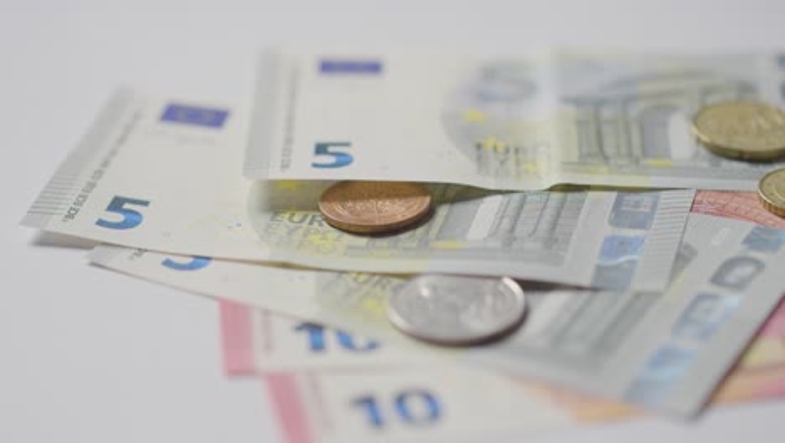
Query: how long is the silver coin at (457,309)
Result: 2.4 centimeters
Query: distance camera the fanned banknote at (280,222)
Result: 33.5 centimeters
Query: The silver coin at (457,309) is how far from the camera?
Result: 30.7 centimeters
